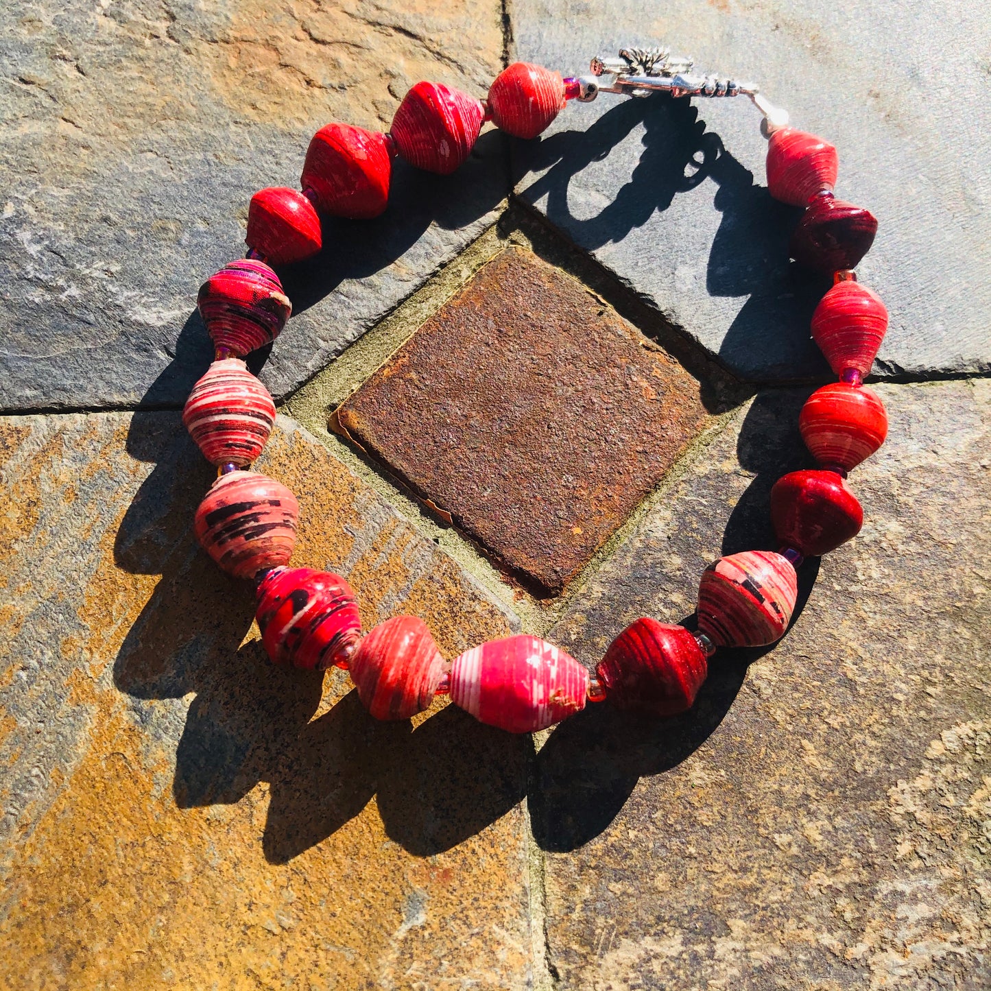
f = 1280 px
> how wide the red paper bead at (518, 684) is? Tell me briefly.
I'd estimate 1.0 centimetres.
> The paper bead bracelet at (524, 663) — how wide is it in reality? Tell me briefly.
It's about 7.5 centimetres across.
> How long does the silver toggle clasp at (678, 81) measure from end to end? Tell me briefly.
It comes to about 2.5 centimetres.
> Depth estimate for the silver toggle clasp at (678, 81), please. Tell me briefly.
Depth: 15.4 centimetres.
